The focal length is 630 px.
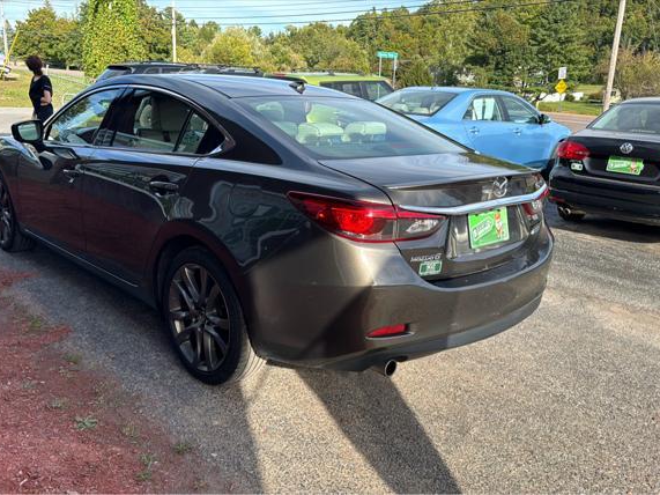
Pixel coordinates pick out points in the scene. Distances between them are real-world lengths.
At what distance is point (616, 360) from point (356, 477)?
2166 millimetres

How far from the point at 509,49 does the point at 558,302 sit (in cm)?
7016

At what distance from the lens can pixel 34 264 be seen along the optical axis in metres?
5.21

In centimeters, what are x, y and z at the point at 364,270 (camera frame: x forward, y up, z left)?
(267, -10, -15)

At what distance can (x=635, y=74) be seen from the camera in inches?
1886

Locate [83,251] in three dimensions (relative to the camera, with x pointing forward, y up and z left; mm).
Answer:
(4222, -27, 1663)

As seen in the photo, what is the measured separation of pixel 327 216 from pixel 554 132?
8.20 m

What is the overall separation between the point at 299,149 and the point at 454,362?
5.51 feet

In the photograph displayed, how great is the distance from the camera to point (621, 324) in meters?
4.62

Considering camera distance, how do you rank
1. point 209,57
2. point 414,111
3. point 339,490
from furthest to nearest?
point 209,57 → point 414,111 → point 339,490

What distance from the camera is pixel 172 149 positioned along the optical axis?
3.56 m

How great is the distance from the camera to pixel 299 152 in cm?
306

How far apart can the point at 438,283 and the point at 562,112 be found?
47.8 meters

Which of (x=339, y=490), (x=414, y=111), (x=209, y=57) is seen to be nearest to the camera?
(x=339, y=490)

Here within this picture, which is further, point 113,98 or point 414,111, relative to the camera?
point 414,111

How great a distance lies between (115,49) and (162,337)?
25313mm

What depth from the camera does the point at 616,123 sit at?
7.45 m

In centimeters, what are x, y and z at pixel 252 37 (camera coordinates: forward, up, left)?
(6997, 2335, 863)

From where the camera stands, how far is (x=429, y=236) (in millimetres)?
2784

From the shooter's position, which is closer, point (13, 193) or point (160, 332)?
point (160, 332)

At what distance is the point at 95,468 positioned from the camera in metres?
2.64

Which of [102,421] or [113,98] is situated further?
[113,98]

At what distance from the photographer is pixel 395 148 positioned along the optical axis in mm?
3486
